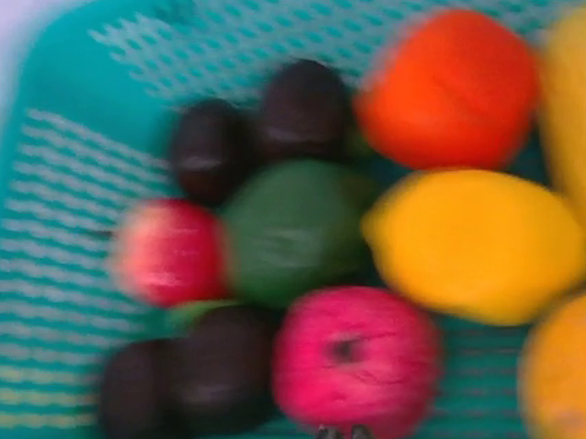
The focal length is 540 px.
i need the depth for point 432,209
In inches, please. ~8.1 inches
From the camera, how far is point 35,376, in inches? ~10.7 inches
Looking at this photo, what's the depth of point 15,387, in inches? ~10.4 inches
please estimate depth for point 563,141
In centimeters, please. ~20.5 centimeters
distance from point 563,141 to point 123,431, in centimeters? ~23.2 centimeters
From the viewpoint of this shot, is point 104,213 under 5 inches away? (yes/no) No
